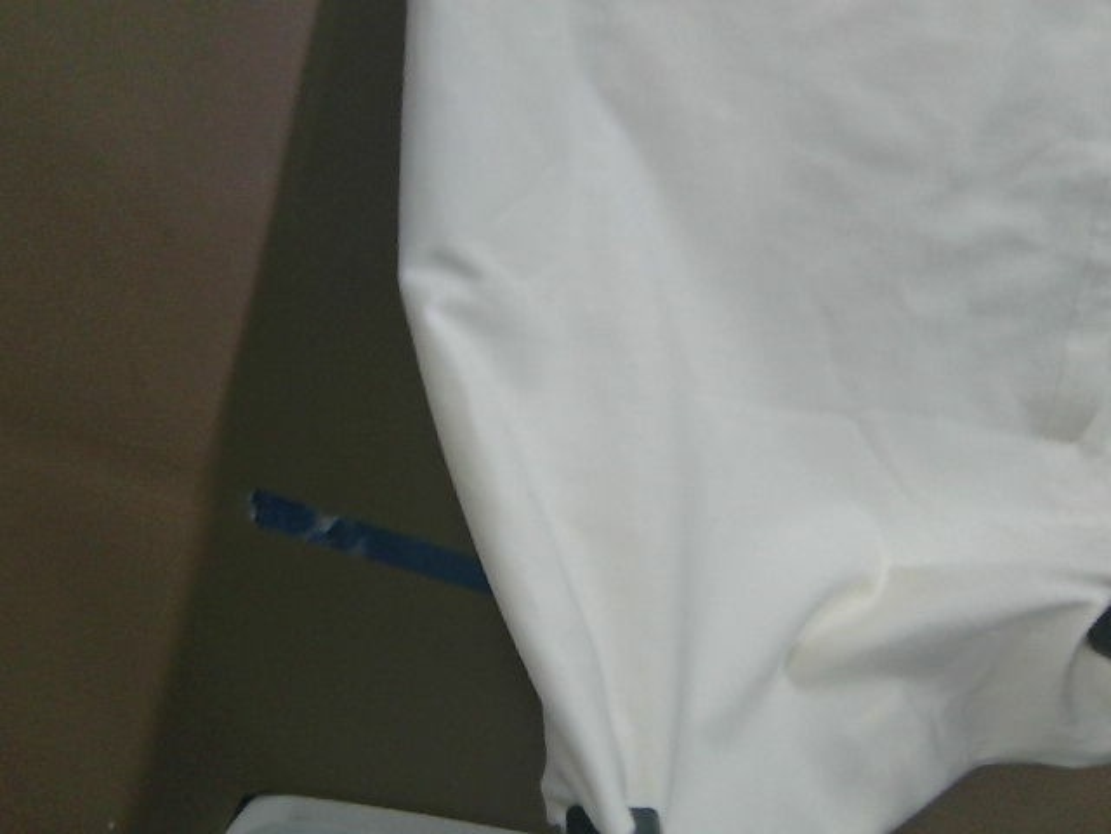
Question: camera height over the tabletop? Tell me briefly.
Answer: The camera is 9.7 inches above the tabletop.

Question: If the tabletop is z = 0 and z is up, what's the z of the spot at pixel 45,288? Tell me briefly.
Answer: Measured up from the tabletop, the spot at pixel 45,288 is at 0.0 inches.

